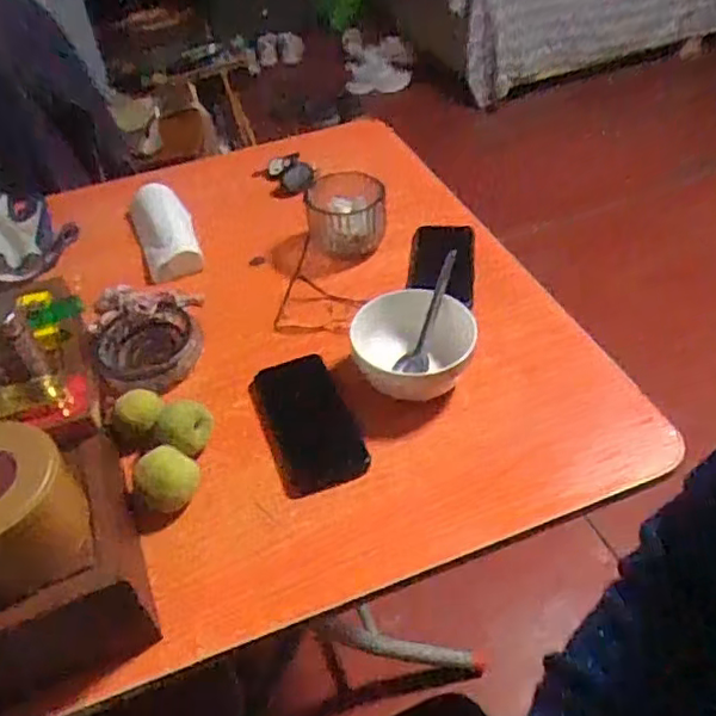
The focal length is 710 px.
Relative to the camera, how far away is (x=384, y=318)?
29.33 inches

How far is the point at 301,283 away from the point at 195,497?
12.30 inches

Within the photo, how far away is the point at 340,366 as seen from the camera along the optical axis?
2.453 ft

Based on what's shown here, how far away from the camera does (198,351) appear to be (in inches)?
30.22

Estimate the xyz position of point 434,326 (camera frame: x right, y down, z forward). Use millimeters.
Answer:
(80, -33, 740)

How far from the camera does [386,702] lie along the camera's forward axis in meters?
1.14

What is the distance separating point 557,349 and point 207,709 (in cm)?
76.5

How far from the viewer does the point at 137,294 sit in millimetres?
803

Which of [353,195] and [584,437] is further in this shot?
[353,195]

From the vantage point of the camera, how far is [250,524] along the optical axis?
0.62m

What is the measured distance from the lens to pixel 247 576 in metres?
0.59

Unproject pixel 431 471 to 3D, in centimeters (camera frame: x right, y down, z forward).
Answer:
(6.8, 10.5, 65.4)

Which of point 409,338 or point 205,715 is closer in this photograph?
point 409,338

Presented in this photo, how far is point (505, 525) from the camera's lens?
2.013 ft

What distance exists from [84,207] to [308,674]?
787 mm

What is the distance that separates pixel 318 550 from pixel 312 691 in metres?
0.62

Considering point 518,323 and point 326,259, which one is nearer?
point 518,323

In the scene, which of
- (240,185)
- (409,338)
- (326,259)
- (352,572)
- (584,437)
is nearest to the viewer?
(352,572)

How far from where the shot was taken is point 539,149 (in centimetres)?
90.3

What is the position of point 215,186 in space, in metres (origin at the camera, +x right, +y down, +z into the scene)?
(-0.202, -0.242, 1.003)

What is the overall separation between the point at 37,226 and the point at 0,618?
1.888ft

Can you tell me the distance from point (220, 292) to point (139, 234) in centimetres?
17.8

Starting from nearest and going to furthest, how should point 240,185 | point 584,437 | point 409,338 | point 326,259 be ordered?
point 584,437 < point 409,338 < point 326,259 < point 240,185
